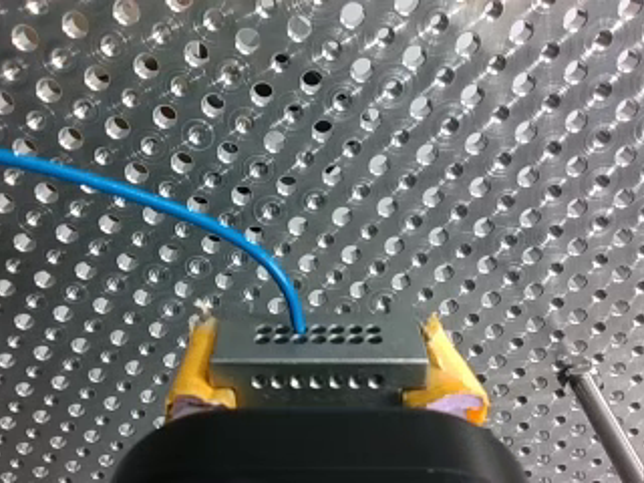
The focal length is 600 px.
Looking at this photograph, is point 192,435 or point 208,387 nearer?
point 192,435

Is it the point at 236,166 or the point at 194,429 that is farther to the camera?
the point at 236,166

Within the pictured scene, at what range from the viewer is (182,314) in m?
0.290

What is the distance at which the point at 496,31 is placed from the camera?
0.755 ft

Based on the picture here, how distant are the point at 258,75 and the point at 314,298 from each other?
108 mm

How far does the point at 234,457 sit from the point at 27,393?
0.281m

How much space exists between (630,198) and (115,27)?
8.71 inches

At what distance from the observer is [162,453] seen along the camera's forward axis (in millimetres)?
79

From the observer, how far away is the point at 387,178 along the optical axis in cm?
25.8

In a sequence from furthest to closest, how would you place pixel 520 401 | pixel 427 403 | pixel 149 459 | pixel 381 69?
pixel 520 401 > pixel 381 69 > pixel 427 403 > pixel 149 459

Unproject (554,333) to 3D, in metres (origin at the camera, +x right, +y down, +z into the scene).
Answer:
(0.116, 0.046, 0.305)

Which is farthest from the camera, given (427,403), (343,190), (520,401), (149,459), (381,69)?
(520,401)

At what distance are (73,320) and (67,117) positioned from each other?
0.102 metres

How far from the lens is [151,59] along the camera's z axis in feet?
0.758

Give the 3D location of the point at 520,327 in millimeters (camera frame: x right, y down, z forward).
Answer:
(97, 42, 299)

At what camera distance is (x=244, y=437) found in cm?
8.0

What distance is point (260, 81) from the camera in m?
0.236

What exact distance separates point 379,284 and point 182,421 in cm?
20.7

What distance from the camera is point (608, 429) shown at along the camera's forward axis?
0.929ft

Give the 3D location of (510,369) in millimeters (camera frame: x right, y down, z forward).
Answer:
(97, 66, 313)

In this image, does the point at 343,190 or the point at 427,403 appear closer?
the point at 427,403

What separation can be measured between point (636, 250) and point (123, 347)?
246 millimetres

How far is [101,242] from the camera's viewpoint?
271 mm
